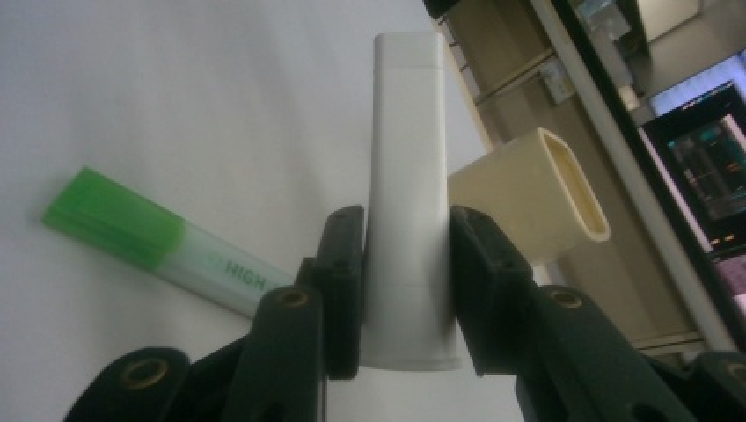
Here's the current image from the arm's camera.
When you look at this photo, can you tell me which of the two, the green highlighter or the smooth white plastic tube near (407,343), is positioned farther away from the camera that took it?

The green highlighter.

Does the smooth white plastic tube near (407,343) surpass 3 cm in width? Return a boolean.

False

